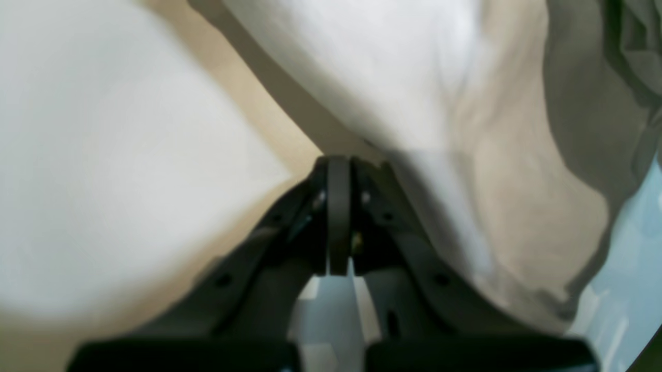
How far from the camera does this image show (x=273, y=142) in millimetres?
134

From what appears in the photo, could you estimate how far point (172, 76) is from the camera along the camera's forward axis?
12.7 centimetres

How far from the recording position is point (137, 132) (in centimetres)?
12.7

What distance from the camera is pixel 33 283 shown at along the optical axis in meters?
0.13

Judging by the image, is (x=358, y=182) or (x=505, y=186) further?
(x=505, y=186)

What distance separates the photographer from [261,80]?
13.0cm

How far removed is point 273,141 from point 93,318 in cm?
11.9

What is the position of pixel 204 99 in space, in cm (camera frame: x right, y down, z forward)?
(-6.1, -4.1, 12.9)

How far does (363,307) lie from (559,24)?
0.17 meters

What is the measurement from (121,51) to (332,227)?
0.404 ft

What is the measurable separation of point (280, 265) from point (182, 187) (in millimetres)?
81

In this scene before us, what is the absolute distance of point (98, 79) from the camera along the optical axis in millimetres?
124

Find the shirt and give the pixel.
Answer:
(362, 77)

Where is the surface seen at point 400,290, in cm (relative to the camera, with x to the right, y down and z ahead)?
(1.7, 2.7, 7.4)

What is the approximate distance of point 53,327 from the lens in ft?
0.42

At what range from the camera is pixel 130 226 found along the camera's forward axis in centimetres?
13.0
